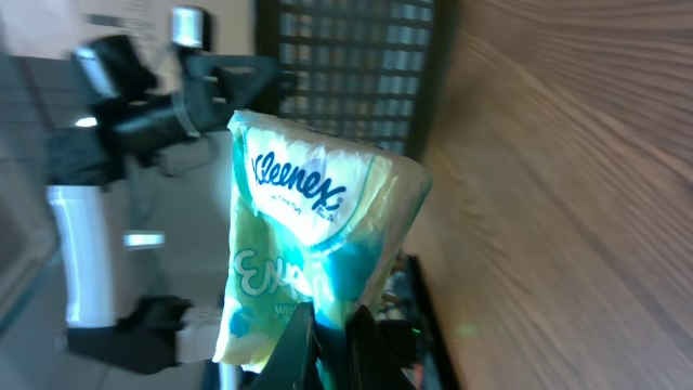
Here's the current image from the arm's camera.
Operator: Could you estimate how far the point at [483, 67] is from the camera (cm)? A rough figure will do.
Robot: 42 cm
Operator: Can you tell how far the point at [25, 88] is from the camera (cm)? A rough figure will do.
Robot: 245 cm
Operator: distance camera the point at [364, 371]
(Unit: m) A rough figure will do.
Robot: 0.06 m
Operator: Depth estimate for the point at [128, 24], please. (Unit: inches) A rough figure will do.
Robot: 27 in
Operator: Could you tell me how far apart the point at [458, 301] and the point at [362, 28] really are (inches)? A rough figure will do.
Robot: 15 in
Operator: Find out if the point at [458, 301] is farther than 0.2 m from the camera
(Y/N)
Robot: Y
